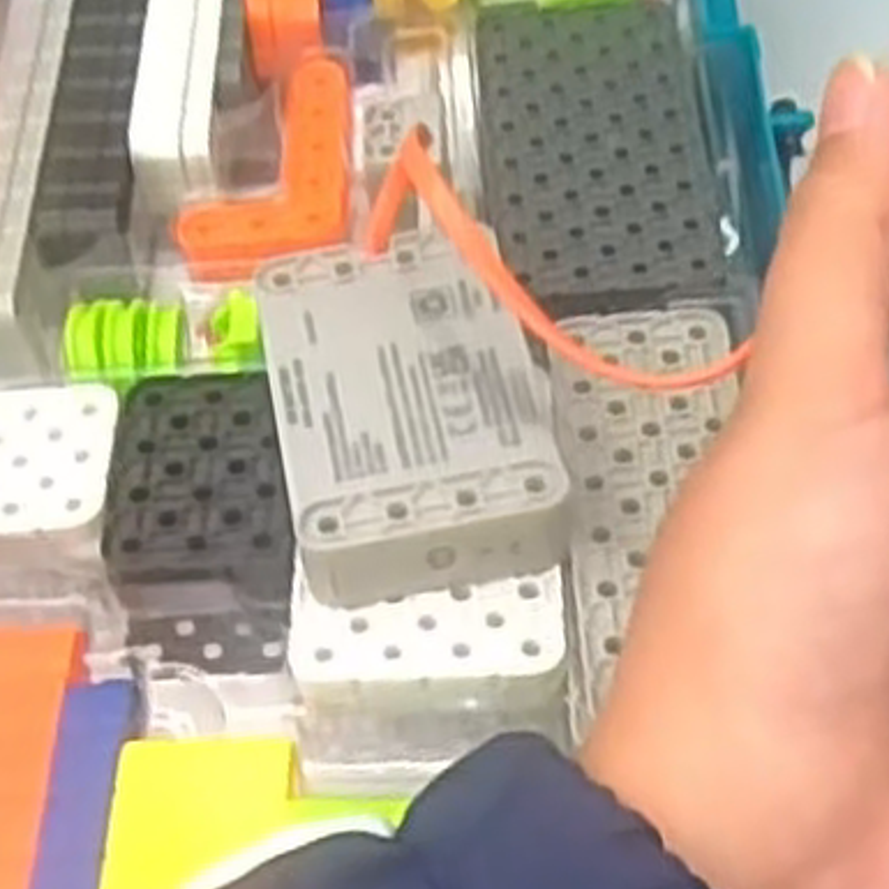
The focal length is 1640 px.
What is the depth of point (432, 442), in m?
0.308
